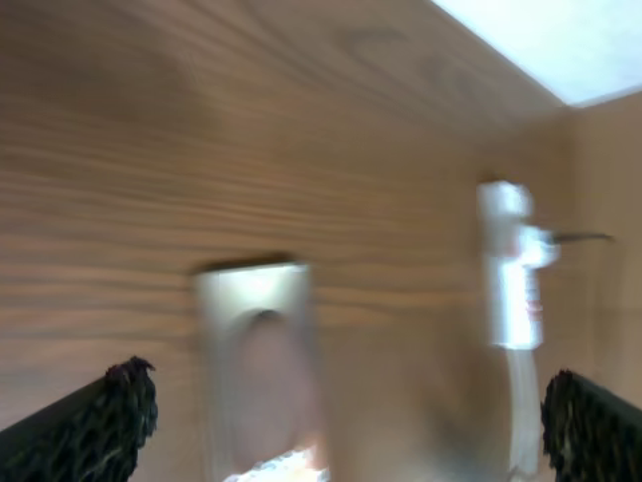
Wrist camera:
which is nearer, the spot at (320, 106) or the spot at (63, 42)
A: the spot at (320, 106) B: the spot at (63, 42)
B: the spot at (63, 42)

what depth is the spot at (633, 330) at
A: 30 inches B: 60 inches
A: 30 inches

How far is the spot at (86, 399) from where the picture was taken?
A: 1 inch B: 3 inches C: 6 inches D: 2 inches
B: 3 inches

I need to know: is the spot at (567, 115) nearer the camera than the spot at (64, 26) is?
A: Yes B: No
B: No

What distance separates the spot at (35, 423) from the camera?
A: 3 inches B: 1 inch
A: 3 inches

